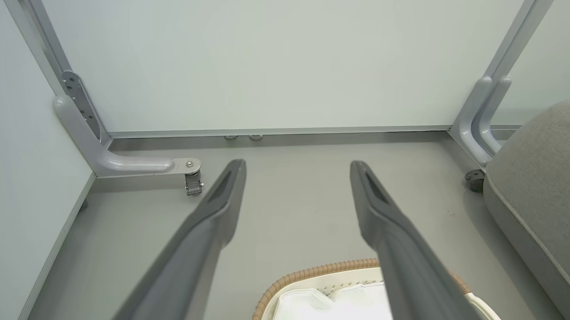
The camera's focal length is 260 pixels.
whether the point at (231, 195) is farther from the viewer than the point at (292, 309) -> No.
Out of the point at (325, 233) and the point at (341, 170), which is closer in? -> That would be the point at (325, 233).
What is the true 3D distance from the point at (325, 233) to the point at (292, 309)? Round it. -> approx 9 inches
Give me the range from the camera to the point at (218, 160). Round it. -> Estimated at 27 inches.
